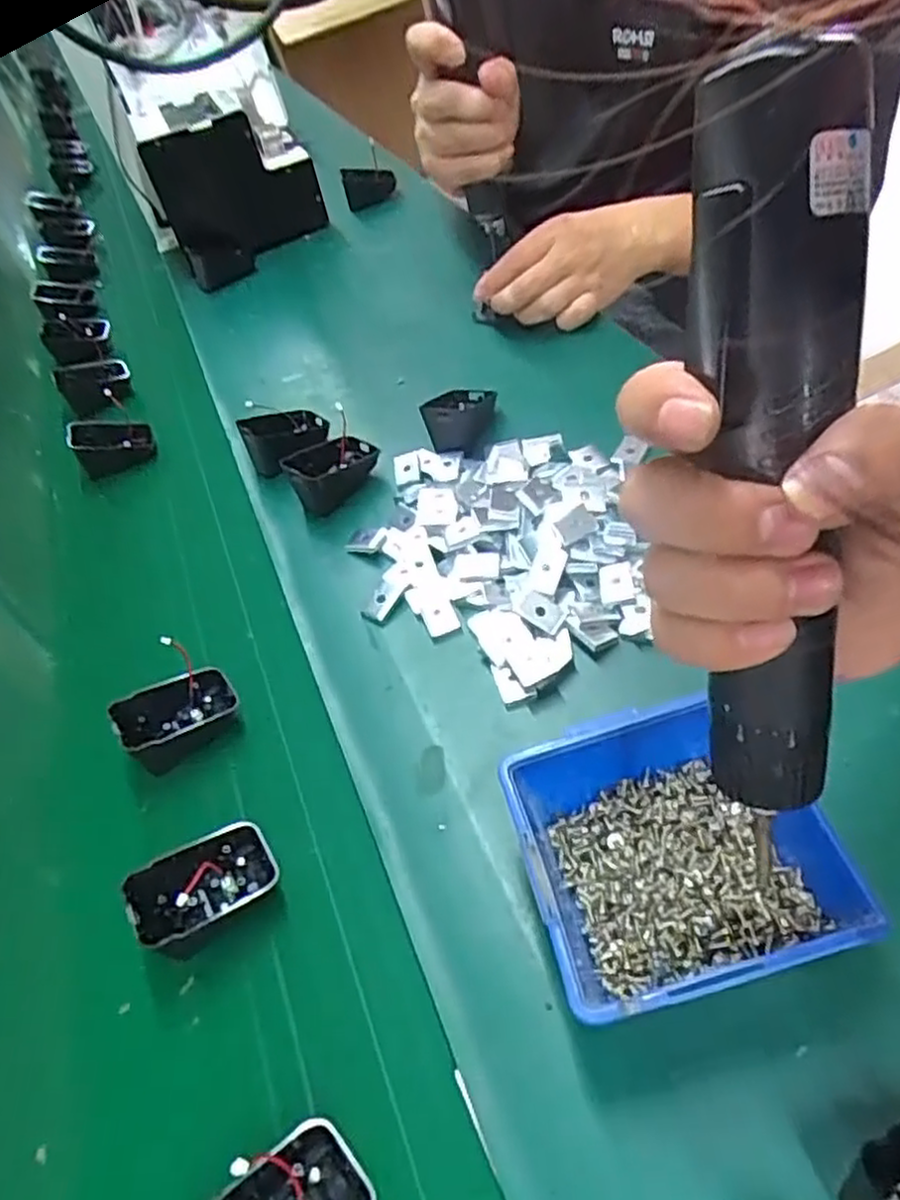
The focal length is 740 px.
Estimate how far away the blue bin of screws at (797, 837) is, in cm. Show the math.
Opposite edges: (535, 904), (823, 813)
True size ≈ 13.1 cm
Size in pixels = √((823 - 535)² + (904 - 813)²) = 302 px
Distance from the camera = focal length · true size / size in pixels = 740 · 13.1 / 302 = 32.1 cm
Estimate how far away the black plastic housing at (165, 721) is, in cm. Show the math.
Opposite edges: (121, 744), (233, 689)
True size ≈ 7.6 cm
Size in pixels = √((233 - 121)² + (744 - 689)²) = 125 px
Distance from the camera = focal length · true size / size in pixels = 740 · 7.6 / 125 = 45.0 cm
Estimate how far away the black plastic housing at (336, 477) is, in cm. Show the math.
Opposite edges: (295, 493), (377, 448)
True size ≈ 7.2 cm
Size in pixels = √((377 - 295)² + (493 - 448)²) = 94 px
Distance from the camera = focal length · true size / size in pixels = 740 · 7.2 / 94 = 56.7 cm
